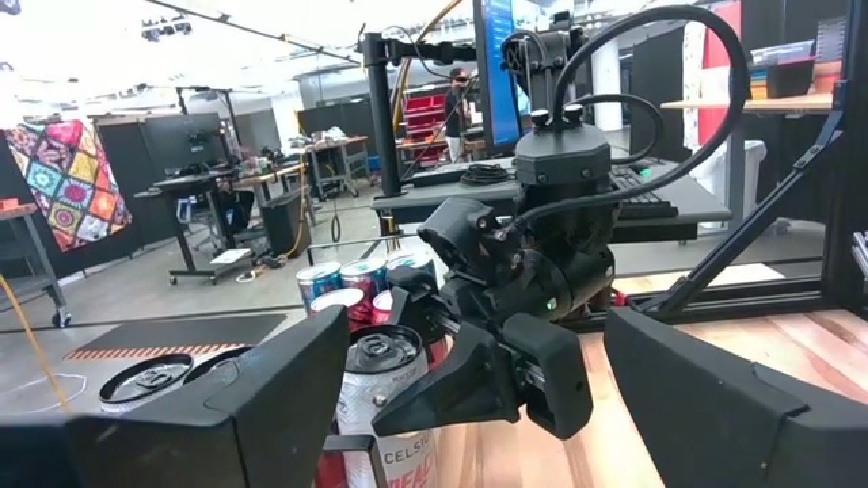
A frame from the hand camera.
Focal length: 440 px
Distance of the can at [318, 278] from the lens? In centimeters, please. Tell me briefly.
Close to 49.8 cm.

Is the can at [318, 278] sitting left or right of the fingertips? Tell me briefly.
Confirmed: left.

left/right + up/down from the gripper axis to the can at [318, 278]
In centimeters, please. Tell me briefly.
It's 14.7 cm to the left and 14.7 cm down.

